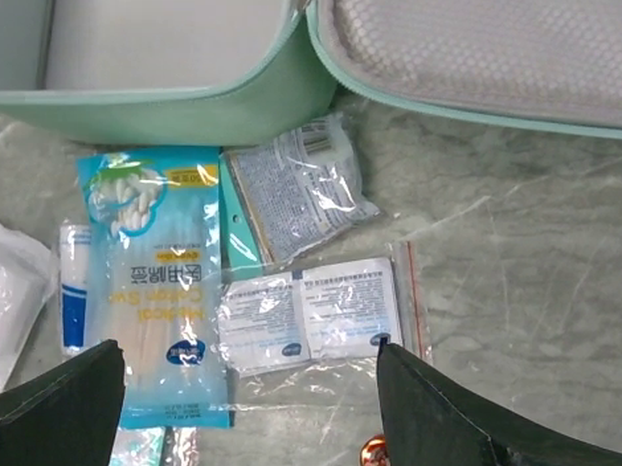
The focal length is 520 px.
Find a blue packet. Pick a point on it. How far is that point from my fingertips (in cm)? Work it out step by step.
Where the fingertips would meet: at (249, 353), depth ≈ 14.9 cm
Blue packet: at (154, 197), depth ≈ 31.8 cm
Forward = object depth − fingertip depth = 31.8 − 14.9 = 16.9 cm
Right of the fingertips ≈ -6.4 cm
Down from the fingertips ≈ -7.4 cm
Total distance = √(forward² + right² + down²) = √(16.9² + (-6.4)² + (-7.4)²) = 19.5 cm
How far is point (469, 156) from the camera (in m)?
0.27
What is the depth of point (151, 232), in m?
0.31
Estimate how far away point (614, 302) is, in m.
0.24
